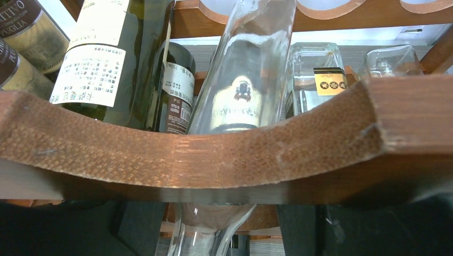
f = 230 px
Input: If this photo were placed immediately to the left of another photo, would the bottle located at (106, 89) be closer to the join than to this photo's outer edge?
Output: no
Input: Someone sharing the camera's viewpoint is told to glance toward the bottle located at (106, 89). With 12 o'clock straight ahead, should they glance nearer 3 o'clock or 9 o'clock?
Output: 9 o'clock
